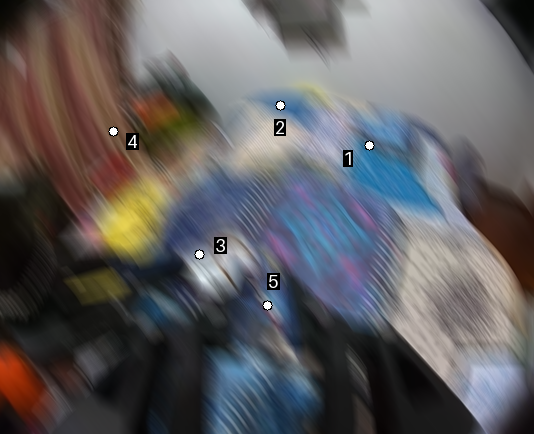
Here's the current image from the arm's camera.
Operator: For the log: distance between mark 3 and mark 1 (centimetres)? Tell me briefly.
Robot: Straight-line distance, mark 3 to mark 1: 55.8 cm.
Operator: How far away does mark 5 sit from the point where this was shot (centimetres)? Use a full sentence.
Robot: In camera coordinates, mark 5 has a depth of 22.0 cm.
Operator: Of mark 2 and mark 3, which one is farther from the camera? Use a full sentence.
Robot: Ranking mark 3 and mark 2 by depth, the farther comes out as mark 2.
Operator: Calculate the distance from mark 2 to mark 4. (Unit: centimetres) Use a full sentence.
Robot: Mark 2 and mark 4 are 157.8 cm apart.
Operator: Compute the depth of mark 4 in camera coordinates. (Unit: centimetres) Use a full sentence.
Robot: Along the camera's viewing axis, mark 4 is 135.4 cm out.
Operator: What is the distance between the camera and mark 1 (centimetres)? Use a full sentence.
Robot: Mark 1 lies at roughly 52.6 cm from the camera.
